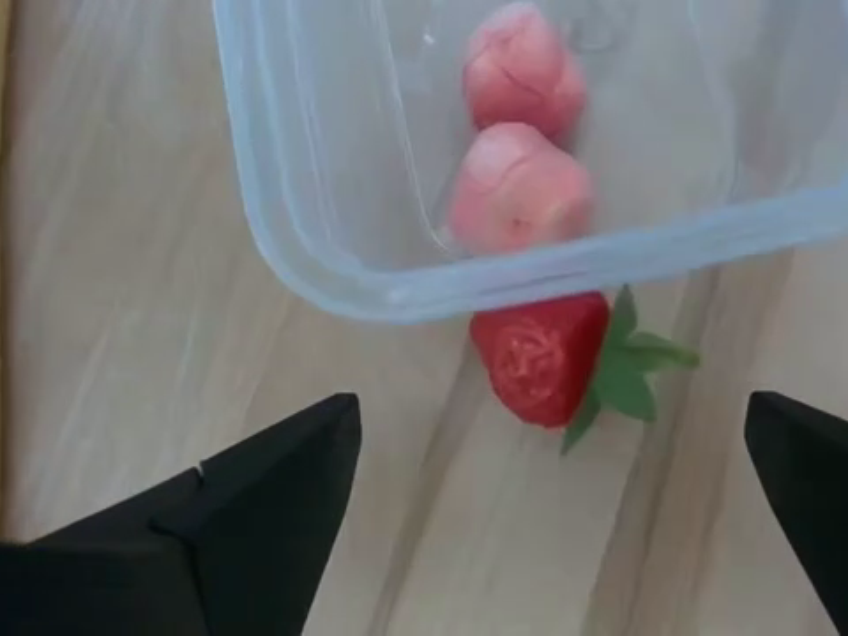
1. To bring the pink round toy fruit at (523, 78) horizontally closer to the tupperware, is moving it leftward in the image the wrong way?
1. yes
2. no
1.
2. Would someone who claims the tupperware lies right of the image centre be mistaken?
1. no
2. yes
1.
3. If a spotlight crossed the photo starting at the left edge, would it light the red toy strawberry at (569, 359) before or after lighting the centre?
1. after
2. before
1.
